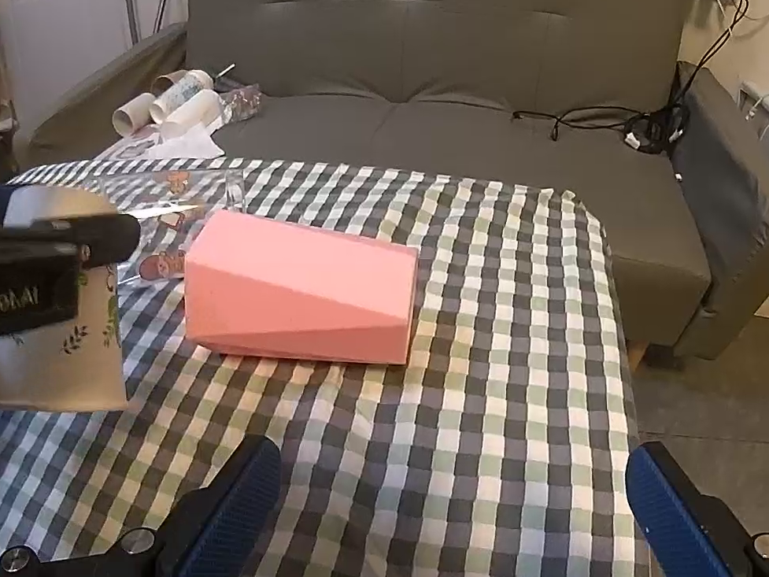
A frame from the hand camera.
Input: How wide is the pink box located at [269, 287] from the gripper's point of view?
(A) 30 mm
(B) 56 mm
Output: B
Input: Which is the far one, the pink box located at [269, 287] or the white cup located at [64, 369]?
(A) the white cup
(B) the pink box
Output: B
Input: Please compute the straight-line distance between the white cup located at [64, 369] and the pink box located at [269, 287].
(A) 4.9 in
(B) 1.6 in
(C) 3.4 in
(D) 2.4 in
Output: C
